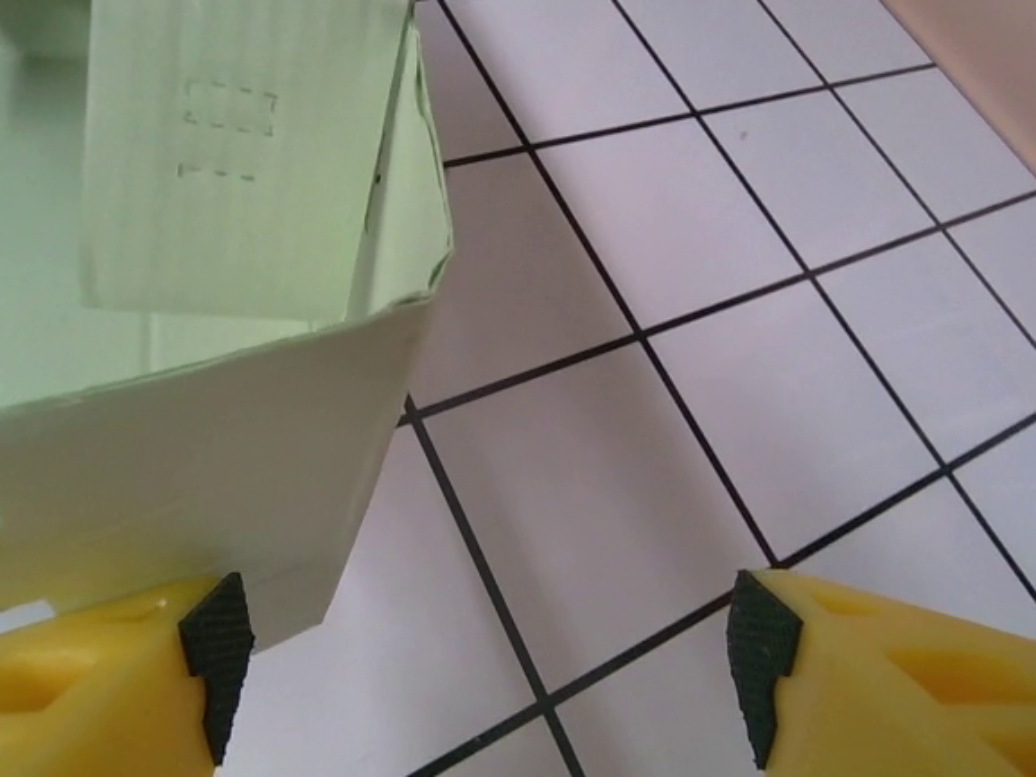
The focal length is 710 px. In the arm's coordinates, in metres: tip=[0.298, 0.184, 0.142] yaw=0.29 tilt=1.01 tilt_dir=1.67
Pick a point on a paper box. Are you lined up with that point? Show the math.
Paper box: at (176, 228)
Where the gripper would land if lowered straight down: (360, 696)
Offset right in the picture ≈ -0.047 m
Offset up in the picture ≈ 0.048 m
Picture right, in the arm's axes = (cos(yaw), sin(yaw)) = (cos(0.29), sin(0.29)) = (0.958, 0.286)
Picture up, in the arm's axes = (-sin(yaw), cos(yaw)) = (-0.286, 0.958)
Move = offset right · picture right + offset up · picture up = -0.047 · (0.958, 0.286) + 0.048 · (-0.286, 0.958) = (-0.059, 0.033) m
Target = tip + move = (0.298, 0.184) + (-0.059, 0.033) = (0.239, 0.217) m
Length of the move = √((-0.059)² + 0.033²) = 0.068 m
Lined up (within 0.02 m)? 0.068 ≥ 0.02, so no
